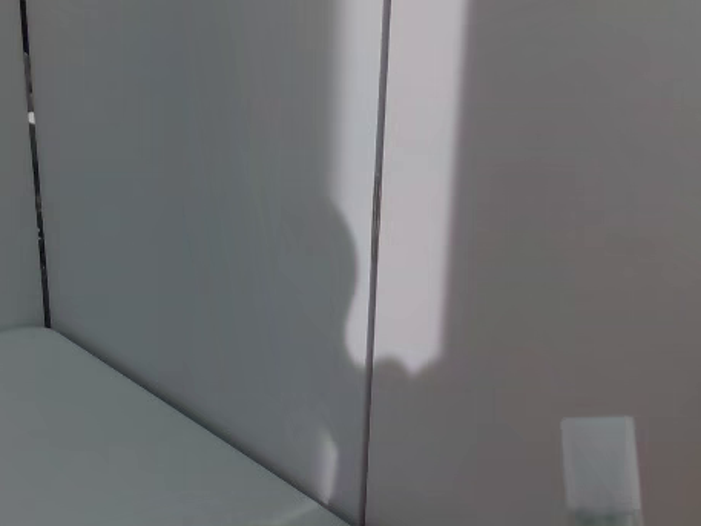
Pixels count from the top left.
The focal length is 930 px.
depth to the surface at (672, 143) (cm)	34.1
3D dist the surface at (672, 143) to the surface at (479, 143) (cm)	9.5
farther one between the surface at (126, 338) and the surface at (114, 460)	surface at (126, 338)
